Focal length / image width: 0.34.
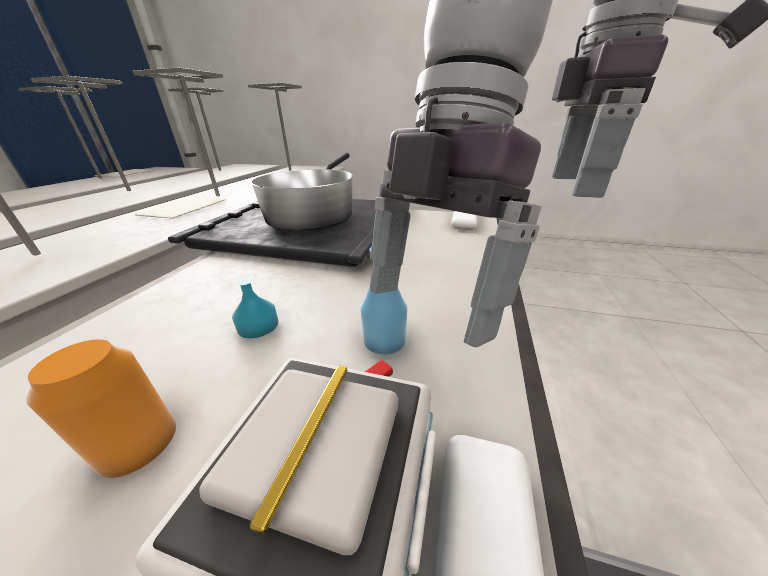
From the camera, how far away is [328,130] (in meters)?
3.164

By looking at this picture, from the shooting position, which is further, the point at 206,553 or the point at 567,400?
the point at 567,400

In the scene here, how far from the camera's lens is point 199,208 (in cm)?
151.3

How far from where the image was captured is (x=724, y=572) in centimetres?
85.0

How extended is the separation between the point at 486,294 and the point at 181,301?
621 mm

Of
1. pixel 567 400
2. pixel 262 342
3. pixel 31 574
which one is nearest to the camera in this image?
pixel 31 574

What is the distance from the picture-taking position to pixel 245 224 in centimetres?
88.2

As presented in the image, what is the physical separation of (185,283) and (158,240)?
70.7 centimetres

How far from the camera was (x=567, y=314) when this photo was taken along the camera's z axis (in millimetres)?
1938

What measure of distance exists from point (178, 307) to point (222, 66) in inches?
149.39

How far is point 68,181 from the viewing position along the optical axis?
94.12 inches

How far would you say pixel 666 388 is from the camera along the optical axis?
1412mm

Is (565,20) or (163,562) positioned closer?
(163,562)

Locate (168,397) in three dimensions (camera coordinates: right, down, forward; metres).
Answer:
(-0.286, 0.145, 0.382)

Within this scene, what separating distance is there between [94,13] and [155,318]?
362.8cm

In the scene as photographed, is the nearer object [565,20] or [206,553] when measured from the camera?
[206,553]

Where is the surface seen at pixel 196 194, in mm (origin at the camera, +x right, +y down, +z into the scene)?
(-1196, -596, 1834)

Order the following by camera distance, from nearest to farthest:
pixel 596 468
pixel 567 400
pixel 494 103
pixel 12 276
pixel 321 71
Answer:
pixel 494 103, pixel 12 276, pixel 596 468, pixel 567 400, pixel 321 71

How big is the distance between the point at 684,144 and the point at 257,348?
3639 millimetres

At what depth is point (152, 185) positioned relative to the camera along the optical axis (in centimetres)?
210.7

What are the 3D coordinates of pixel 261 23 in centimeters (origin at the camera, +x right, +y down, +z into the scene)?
(-120.5, -260.2, 282.8)

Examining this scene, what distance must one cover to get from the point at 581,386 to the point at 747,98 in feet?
9.110

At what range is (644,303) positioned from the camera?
6.667ft
